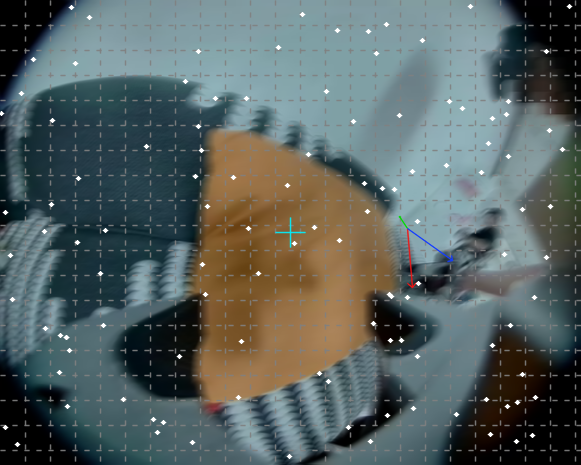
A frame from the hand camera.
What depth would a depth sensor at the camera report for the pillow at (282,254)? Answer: 15.9 cm
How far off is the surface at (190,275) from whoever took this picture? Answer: 23.0 cm
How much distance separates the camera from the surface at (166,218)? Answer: 21.4 cm
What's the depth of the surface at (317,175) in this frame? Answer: 20.6 cm
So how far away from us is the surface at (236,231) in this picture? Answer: 15.2 cm
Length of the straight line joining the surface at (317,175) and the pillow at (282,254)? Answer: 13.5 cm
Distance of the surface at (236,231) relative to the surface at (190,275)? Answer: 18.2 cm
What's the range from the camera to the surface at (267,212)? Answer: 16.2 cm
